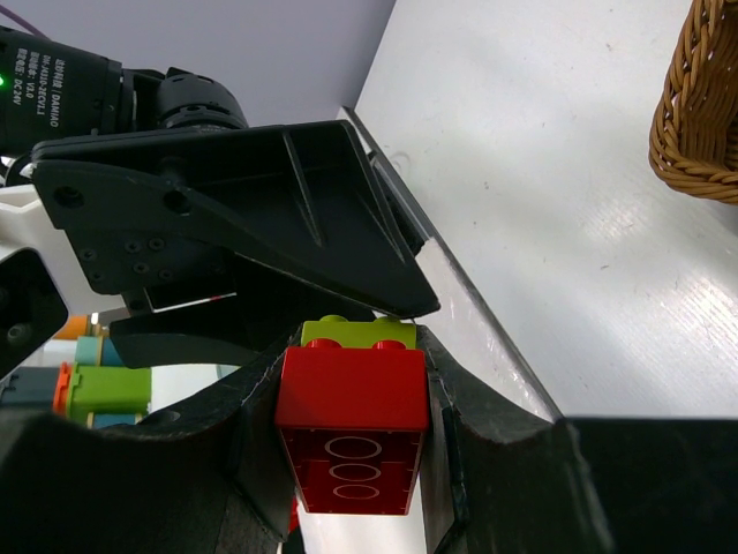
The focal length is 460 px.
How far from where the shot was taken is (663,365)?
0.303m

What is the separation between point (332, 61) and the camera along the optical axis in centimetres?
76.2

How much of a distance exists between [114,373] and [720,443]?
111.16 inches

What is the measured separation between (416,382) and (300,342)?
1.47 inches

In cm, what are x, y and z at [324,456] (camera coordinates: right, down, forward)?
(-1.2, 4.2, 10.5)

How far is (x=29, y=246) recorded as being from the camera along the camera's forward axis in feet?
0.548

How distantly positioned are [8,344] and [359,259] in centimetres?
14.2

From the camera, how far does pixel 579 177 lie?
1.231ft

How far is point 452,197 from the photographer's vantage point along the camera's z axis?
0.524 m

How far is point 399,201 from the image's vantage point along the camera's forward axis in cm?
60.3

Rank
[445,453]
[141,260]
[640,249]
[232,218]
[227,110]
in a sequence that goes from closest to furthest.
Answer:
1. [445,453]
2. [232,218]
3. [141,260]
4. [227,110]
5. [640,249]

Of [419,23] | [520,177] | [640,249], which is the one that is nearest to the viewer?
[640,249]

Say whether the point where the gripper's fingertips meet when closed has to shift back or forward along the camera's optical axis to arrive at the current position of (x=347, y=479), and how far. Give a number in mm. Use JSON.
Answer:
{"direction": "back", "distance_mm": 35}

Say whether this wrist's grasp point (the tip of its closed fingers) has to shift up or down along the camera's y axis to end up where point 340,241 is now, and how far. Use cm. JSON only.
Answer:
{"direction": "up", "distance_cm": 2.9}

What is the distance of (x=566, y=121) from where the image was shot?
1.284ft

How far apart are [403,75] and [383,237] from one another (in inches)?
22.80

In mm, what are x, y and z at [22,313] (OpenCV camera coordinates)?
(-137, 15, 172)

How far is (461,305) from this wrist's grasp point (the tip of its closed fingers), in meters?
0.353

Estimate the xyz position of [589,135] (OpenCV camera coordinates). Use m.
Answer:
(0.174, -0.114, 0.370)

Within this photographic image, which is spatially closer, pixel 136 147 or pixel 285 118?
pixel 136 147

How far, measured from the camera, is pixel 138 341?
17.9cm

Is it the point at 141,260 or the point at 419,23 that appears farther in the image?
the point at 419,23

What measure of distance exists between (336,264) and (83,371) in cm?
275.5

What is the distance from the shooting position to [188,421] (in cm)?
6.8

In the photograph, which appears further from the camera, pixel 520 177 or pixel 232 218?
pixel 520 177

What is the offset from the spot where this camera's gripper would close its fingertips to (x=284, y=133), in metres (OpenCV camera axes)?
(-0.027, -0.067, 0.006)

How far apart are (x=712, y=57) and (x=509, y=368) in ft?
0.912
